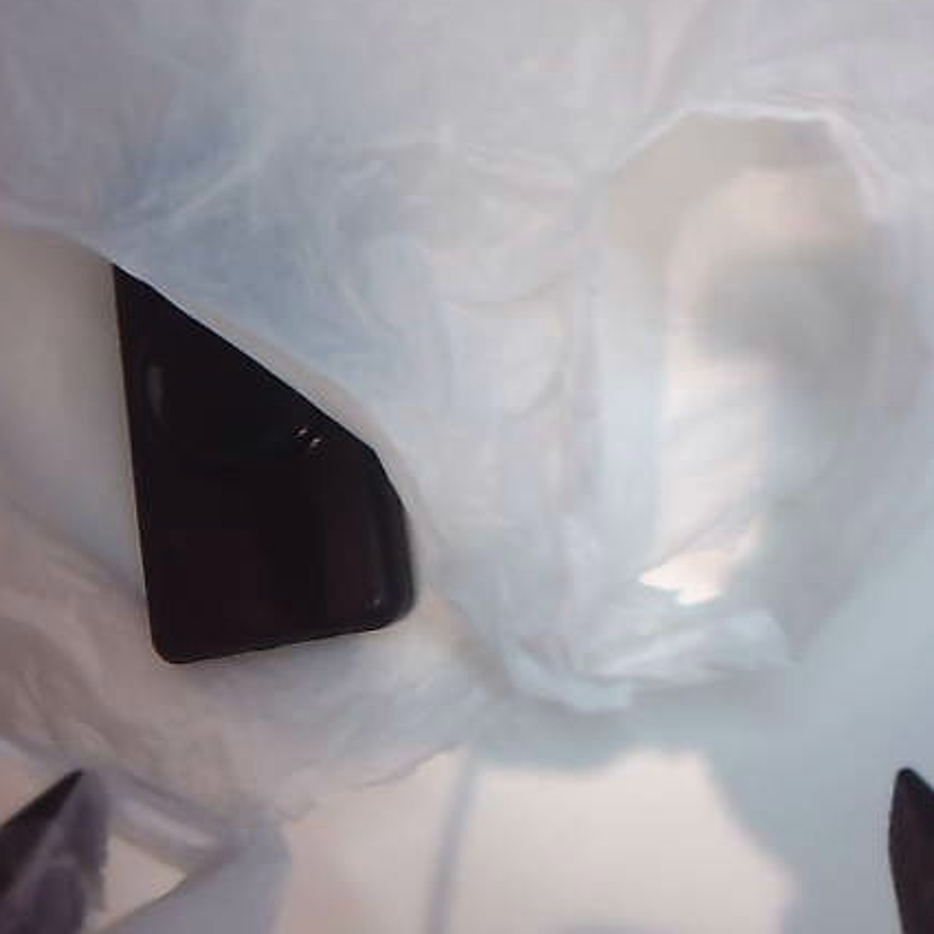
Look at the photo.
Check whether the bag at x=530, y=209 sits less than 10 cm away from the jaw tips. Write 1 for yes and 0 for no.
0
